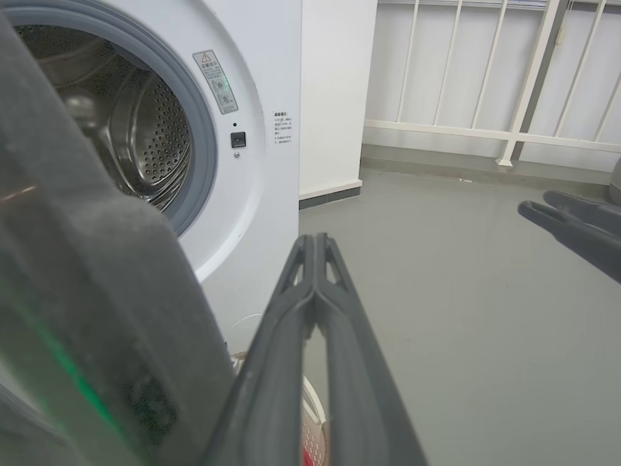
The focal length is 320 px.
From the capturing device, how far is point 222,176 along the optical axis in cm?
48.8

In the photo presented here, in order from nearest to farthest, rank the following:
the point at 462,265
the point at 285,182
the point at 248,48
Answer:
the point at 248,48 < the point at 285,182 < the point at 462,265

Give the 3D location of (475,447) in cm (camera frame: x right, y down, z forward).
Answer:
(29.4, 38.5, 55.4)

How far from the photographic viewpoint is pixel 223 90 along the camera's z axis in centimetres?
43.0

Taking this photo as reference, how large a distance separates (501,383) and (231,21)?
2.699 ft

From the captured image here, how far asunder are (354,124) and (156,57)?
1.002 metres

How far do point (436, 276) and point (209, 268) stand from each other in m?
0.703

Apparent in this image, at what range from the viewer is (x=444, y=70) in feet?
5.193

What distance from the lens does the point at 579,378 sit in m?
0.672

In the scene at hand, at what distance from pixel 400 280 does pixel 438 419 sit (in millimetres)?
409

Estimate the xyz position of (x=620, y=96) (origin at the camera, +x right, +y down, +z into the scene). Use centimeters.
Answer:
(145.1, -64.0, 134.6)

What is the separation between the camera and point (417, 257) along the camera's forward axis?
1046 millimetres

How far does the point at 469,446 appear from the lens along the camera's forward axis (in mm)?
556

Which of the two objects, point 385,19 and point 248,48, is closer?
point 248,48

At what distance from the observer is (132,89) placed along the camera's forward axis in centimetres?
68.4

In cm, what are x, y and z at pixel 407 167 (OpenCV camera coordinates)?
(54.3, -36.9, 175.5)

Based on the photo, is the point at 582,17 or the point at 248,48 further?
the point at 582,17

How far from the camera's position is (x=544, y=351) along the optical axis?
28.89 inches

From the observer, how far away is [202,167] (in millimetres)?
467

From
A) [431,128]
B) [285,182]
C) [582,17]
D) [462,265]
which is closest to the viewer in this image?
[285,182]

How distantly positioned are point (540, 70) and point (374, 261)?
4.207ft

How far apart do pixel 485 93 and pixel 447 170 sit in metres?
0.428

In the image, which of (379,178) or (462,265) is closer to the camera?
(462,265)
